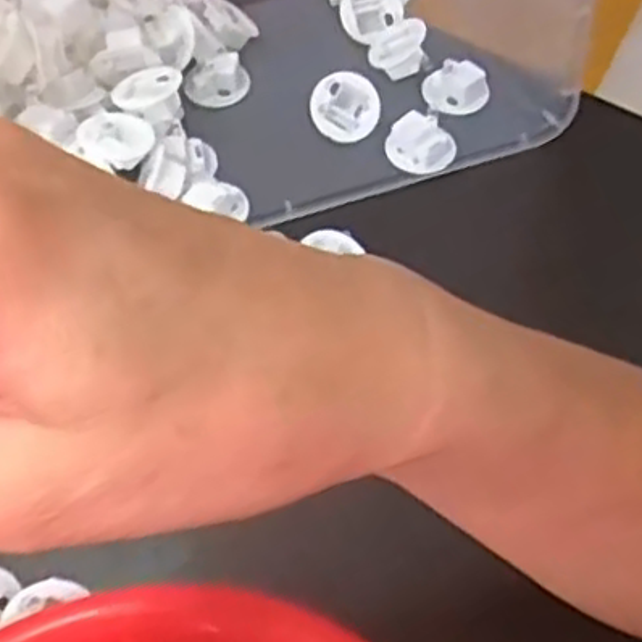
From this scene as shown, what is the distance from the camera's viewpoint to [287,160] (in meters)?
0.467

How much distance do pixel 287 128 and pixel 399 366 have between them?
31.6 centimetres

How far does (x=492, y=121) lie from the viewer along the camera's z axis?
478mm

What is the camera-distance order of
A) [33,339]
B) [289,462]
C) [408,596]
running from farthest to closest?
[408,596] > [289,462] > [33,339]

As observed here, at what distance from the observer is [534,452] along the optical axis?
0.697 ft

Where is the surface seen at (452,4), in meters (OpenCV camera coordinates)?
(0.069, -0.167, 0.498)

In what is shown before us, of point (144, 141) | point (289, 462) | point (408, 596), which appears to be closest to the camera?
point (289, 462)

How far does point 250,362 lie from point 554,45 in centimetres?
34.3

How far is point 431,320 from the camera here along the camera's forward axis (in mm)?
190

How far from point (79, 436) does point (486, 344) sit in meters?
0.083

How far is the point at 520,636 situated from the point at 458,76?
0.262 m

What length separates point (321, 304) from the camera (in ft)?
0.568

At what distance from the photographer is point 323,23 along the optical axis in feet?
1.663

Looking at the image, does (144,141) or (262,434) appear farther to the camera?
(144,141)

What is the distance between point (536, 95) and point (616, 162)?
0.192 ft

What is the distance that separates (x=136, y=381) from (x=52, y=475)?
2.0 cm

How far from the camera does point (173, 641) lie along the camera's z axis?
343 mm

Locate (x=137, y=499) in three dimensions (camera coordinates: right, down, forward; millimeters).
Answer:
(-29, 28, 158)

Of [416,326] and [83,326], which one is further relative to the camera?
[416,326]

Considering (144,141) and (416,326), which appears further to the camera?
(144,141)

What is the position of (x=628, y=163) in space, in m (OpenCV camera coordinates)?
(0.157, -0.080, 0.488)

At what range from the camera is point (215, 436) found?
157mm

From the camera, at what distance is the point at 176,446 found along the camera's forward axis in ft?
0.509
